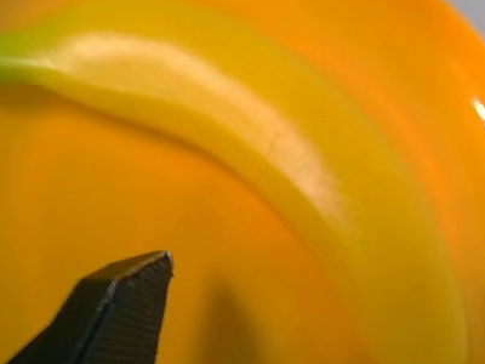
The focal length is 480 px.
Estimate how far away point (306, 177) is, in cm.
12.2
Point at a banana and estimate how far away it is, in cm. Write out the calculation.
Position in the image: (161, 63)
Edges: (55, 14), (462, 314)
Span in the image = √((462 - 55)² + (314 - 14)²) = 506 px
Physical span ≈ 13.1 cm
Distance = focal length × physical span / span in the image = 480 × 13.1 / 506 = 12.4 cm
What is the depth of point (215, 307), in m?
0.127
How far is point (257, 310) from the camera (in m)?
0.130
